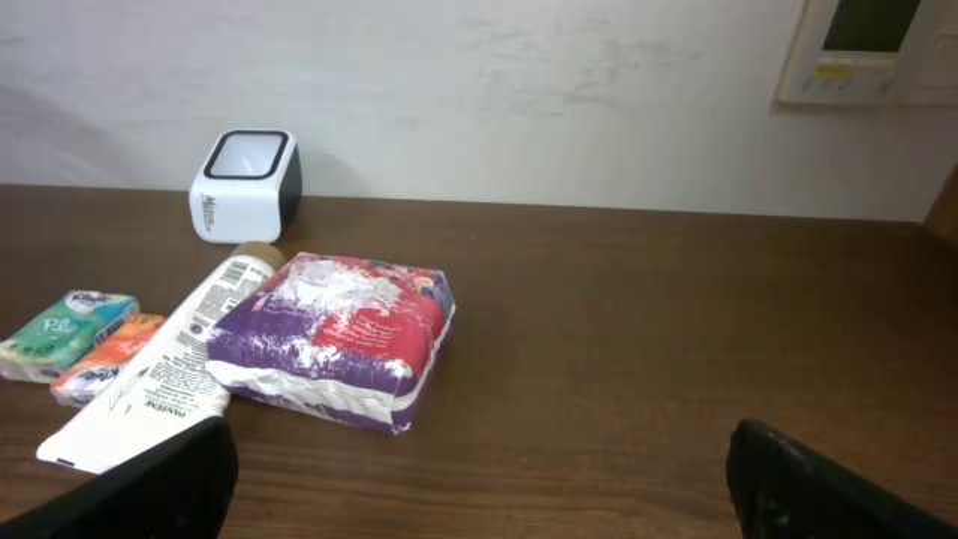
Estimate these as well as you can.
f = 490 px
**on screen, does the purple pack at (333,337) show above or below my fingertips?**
above

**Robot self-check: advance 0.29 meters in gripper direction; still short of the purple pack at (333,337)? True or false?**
false

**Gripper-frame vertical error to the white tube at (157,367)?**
down 0.103 meters

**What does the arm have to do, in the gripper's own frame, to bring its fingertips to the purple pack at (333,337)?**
left 0.084 meters, down 0.083 meters and forward 0.168 meters

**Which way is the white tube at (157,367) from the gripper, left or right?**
left

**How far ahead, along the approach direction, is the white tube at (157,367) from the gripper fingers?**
0.164 meters

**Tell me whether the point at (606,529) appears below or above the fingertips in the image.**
below

